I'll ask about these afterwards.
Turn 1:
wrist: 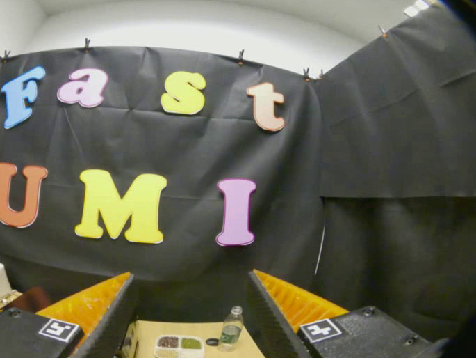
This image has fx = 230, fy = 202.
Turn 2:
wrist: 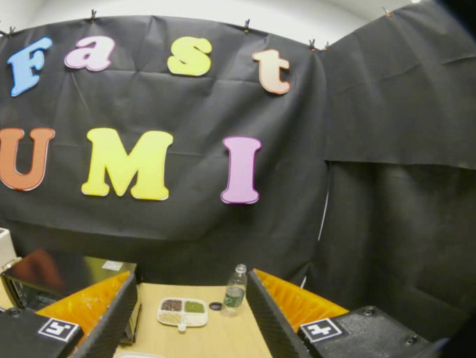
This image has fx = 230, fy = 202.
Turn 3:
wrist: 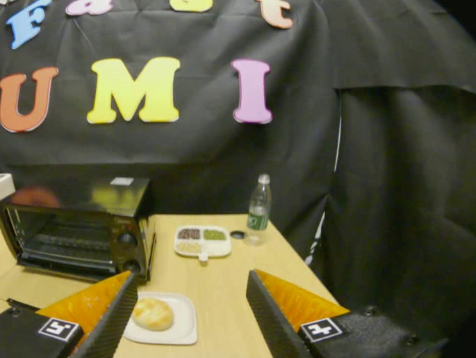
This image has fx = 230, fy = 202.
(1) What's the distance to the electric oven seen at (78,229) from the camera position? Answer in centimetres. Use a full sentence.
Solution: In camera coordinates, the electric oven seen at (78,229) has a depth of 48.0 centimetres.
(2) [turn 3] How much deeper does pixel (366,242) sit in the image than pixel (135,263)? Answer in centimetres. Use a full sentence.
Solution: Pixel (366,242) is farther from the camera than pixel (135,263) by 40.7 centimetres.
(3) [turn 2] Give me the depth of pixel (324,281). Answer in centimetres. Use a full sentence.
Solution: The range from the camera to pixel (324,281) is 89.5 centimetres.
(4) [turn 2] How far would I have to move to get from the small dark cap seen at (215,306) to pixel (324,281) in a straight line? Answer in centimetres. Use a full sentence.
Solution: The distance of the small dark cap seen at (215,306) from pixel (324,281) is about 54.8 centimetres.
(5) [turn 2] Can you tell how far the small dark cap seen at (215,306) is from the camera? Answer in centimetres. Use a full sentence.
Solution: From the lens, the small dark cap seen at (215,306) is about 64.9 centimetres away.
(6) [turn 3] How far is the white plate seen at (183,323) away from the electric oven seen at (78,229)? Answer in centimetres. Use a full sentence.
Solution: The white plate seen at (183,323) and the electric oven seen at (78,229) are 40.6 centimetres apart.
